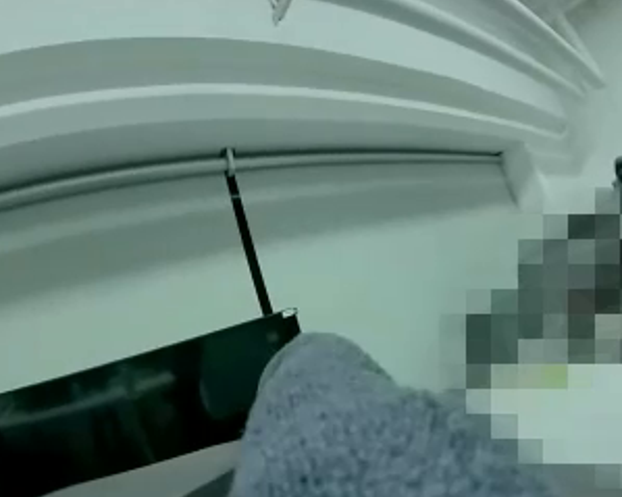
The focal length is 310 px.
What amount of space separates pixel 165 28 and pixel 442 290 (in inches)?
54.58

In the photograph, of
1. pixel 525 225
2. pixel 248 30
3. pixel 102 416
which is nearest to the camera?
pixel 102 416

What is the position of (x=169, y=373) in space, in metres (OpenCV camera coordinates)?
(-0.223, 0.191, 0.449)

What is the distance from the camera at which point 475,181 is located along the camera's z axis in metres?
1.659

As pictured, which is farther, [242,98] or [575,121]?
[575,121]

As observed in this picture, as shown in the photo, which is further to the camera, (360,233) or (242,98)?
(360,233)

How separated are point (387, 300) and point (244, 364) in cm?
78.8

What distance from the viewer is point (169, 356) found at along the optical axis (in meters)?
0.458

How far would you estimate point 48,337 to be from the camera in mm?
704

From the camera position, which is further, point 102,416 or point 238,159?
point 238,159

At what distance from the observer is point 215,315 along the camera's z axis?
91.1 centimetres

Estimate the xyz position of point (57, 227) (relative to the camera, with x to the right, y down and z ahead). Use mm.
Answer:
(-737, -71, 791)

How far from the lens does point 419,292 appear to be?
4.103 ft

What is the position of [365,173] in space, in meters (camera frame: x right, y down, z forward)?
(0.226, -0.321, 1.309)

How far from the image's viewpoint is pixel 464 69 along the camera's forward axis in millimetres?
1382

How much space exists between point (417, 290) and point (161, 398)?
106.2cm

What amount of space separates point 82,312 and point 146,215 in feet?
1.111

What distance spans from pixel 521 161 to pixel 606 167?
0.999 metres

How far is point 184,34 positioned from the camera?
0.771 m

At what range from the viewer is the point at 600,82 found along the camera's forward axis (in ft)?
4.754

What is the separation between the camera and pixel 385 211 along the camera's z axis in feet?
4.259

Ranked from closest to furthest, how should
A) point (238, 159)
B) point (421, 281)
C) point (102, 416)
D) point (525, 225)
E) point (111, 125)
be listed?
1. point (102, 416)
2. point (111, 125)
3. point (238, 159)
4. point (421, 281)
5. point (525, 225)

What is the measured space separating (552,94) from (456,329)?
86.08 inches
